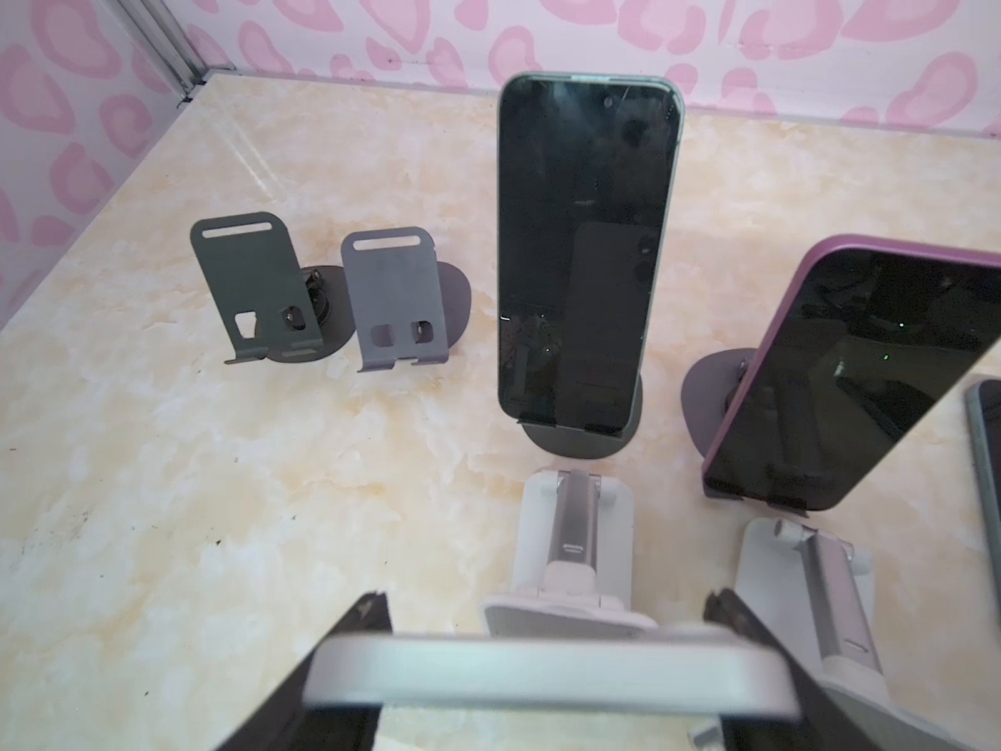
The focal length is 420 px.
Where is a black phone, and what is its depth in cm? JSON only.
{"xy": [590, 131], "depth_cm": 16.0}
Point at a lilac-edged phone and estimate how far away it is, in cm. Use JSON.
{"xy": [890, 316], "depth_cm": 15.0}
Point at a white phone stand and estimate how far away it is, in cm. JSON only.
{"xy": [573, 580], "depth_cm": 17.2}
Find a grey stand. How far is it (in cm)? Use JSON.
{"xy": [585, 447], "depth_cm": 26.8}
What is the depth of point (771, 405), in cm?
19.0
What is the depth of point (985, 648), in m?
0.213
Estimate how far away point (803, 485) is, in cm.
22.2
